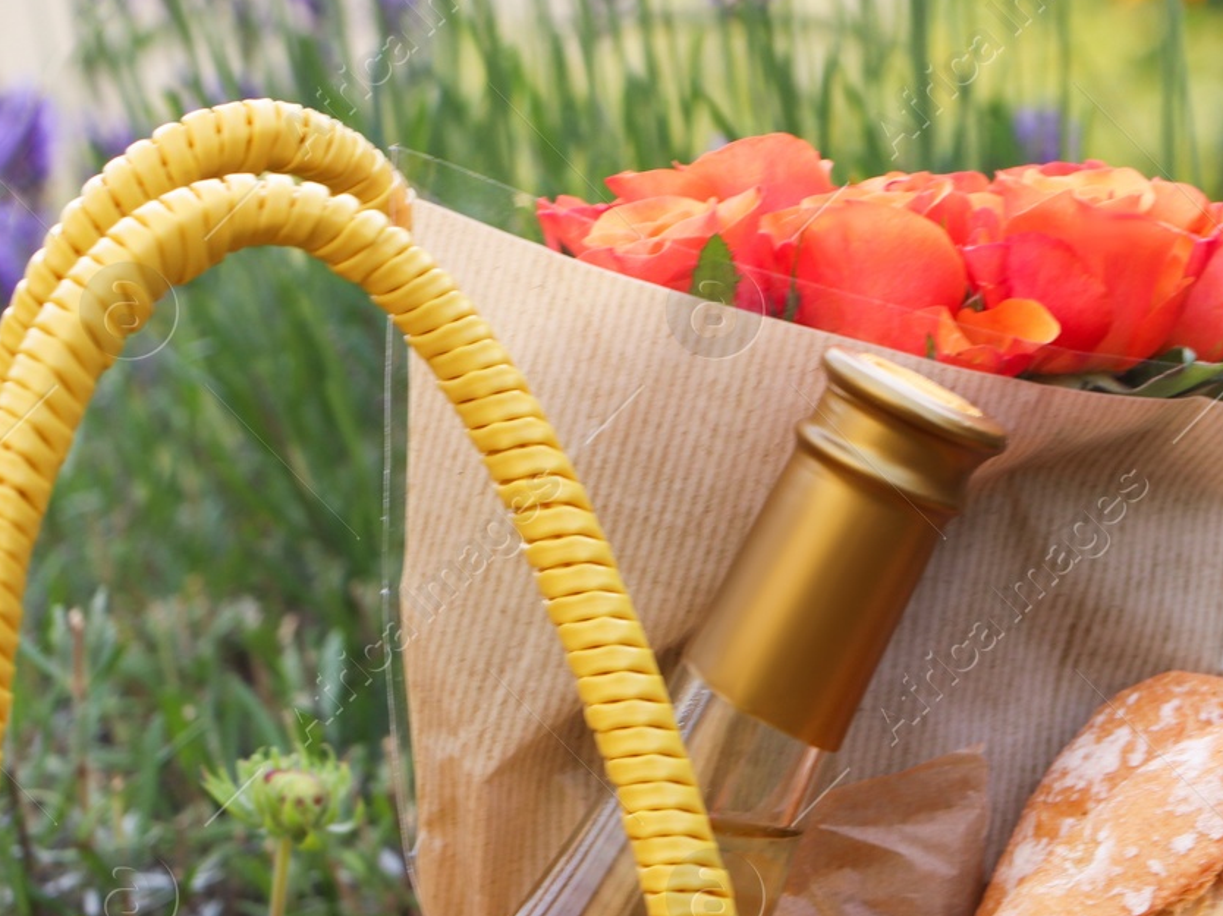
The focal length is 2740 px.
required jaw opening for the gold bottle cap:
29 millimeters
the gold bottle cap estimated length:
64 millimeters
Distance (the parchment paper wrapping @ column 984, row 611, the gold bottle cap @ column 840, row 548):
70 millimeters
